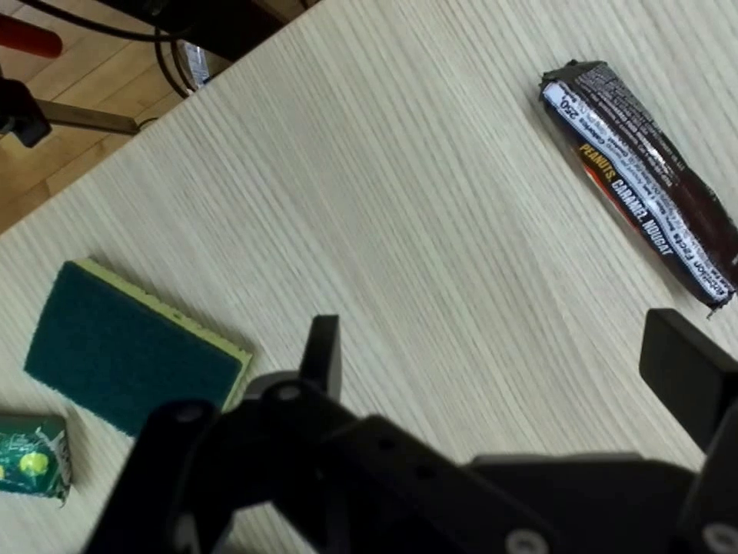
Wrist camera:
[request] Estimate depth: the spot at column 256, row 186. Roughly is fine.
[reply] 291 mm
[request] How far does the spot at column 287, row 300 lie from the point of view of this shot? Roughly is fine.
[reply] 297 mm
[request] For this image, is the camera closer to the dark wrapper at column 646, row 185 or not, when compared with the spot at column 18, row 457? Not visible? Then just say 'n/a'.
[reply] yes
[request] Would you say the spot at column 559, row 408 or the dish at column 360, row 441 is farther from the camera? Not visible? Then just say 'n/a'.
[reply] n/a
